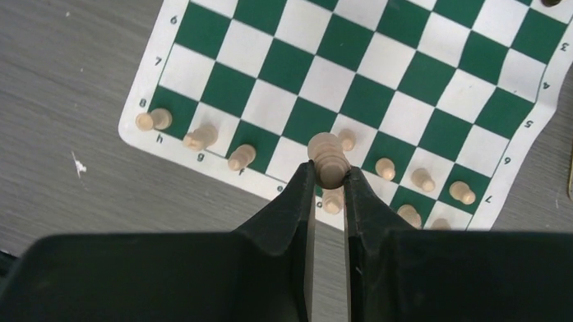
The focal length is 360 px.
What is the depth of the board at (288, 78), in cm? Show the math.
True size ≈ 36.3 cm
Opposite edges: (135, 78), (563, 78)
Apparent size = 563 - 135 = 428 px
Distance from the camera = focal length · true size / apparent size = 360 · 36.3 / 428 = 30.5 cm
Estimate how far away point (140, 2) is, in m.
0.286
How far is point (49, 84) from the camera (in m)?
0.293
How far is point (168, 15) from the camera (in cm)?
28.7
